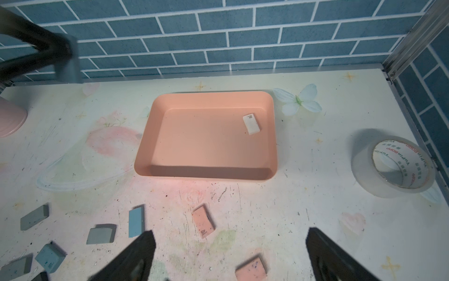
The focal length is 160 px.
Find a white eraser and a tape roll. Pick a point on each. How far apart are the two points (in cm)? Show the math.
White eraser: pixel (251, 124), depth: about 36.6 cm
Tape roll: pixel (393, 167), depth: about 29.6 cm
Difference in the image plane: about 26.8 cm
Depth difference = 36.6 - 29.6 = 7.0 cm
Straight-line distance = sqrt(difference in the image plane^2 + depth difference^2) = sqrt(26.8^2 + 7.0^2) = 27.7 cm
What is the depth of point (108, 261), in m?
0.280
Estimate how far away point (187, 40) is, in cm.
42.3
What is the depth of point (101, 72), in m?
0.527
